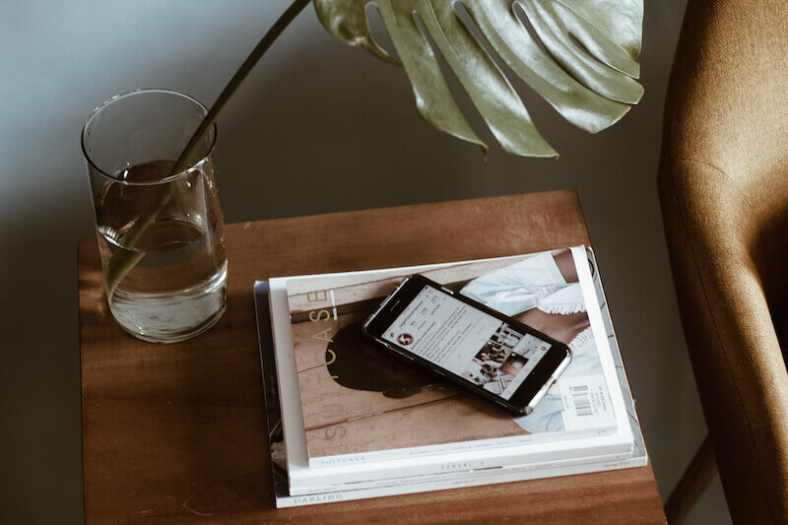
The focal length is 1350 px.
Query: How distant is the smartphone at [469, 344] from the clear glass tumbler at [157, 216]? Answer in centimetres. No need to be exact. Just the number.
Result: 23
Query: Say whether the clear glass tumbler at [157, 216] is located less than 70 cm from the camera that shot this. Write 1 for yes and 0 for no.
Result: 0
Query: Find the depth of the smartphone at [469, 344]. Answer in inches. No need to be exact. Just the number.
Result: 37
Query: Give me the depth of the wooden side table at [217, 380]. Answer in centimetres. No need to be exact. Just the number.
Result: 97
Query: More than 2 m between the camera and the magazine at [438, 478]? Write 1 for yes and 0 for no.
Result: 0
